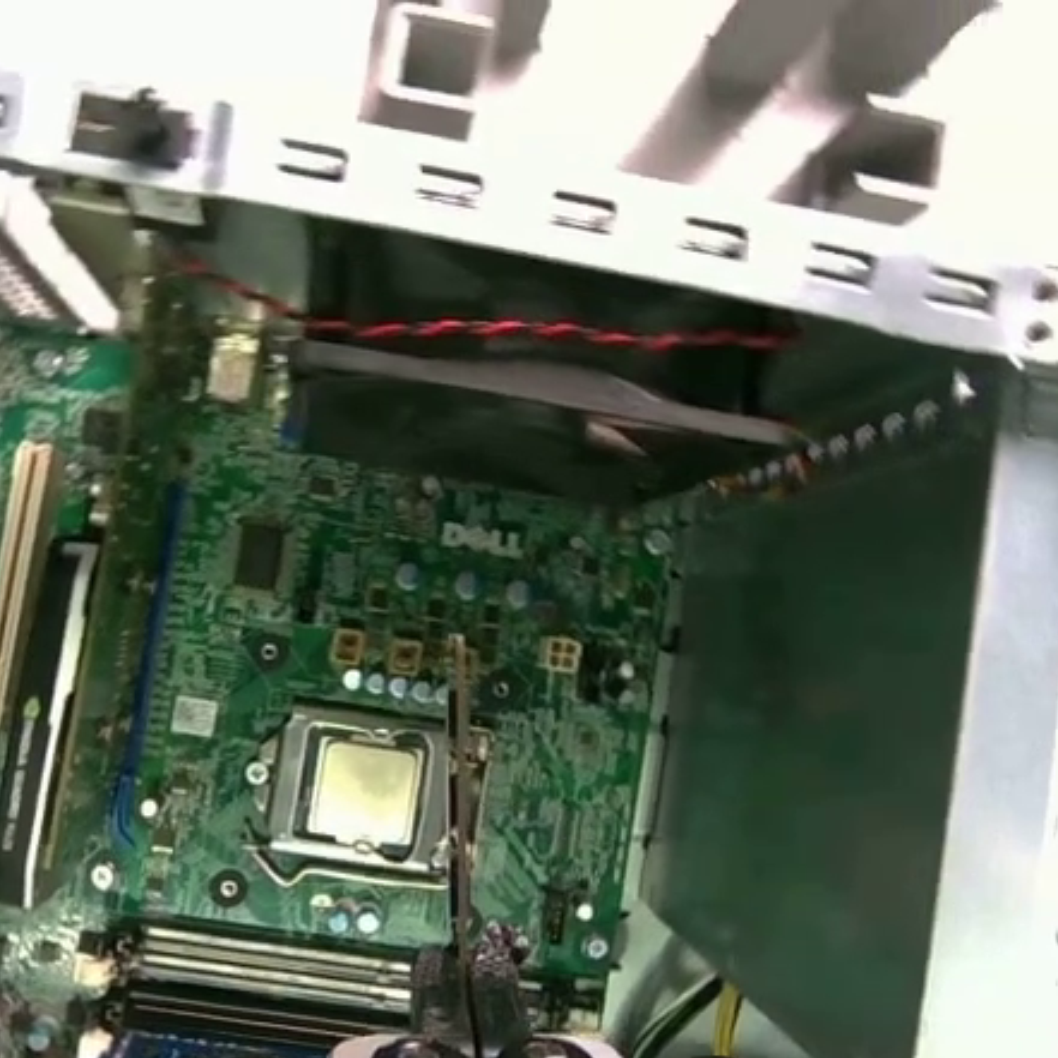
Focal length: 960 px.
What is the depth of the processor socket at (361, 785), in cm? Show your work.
Physical span ~ 4.9 cm
Edge pixels: (352, 868), (370, 713)
Span in the image = sqrt((370 - 352)**2 + (868 - 713)**2) = 156 px
Distance = focal length * physical span / span in the image = 960 * 4.9 / 156 = 30.2 cm
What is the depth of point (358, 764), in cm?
29.7
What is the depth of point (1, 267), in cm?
24.6
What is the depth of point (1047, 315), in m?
0.159
